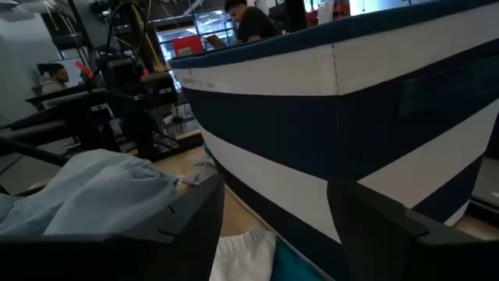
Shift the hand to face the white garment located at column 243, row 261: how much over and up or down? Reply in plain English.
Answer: Shift 1.9 cm to the left and 16.4 cm down.
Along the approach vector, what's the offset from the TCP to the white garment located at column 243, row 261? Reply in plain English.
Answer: Around 11.6 cm forward.
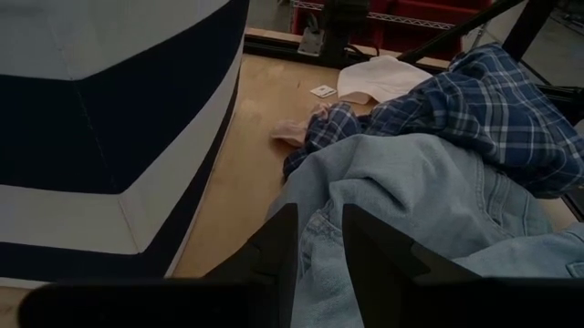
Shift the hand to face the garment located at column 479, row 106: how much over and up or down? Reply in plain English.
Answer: Shift 19.1 cm to the right and 0.9 cm up.
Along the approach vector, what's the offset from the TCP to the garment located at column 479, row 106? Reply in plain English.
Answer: Around 22.6 cm forward.
